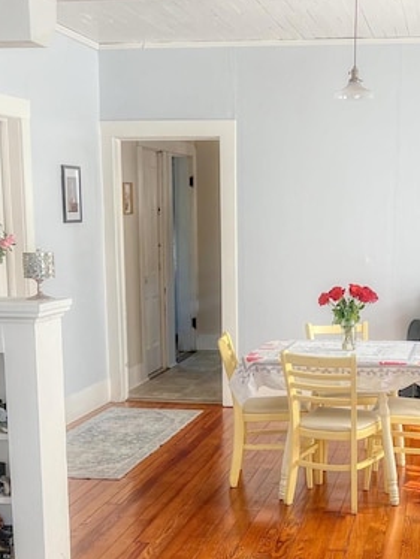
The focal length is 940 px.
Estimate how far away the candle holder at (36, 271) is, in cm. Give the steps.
Edge pixels: (37, 250), (41, 298)
Physical span ≈ 18.2 cm
Apparent span = √((41 - 37)² + (298 - 250)²) = 48 px
Distance = focal length × physical span / apparent span = 940 × 18.2 / 48 = 356.4 cm
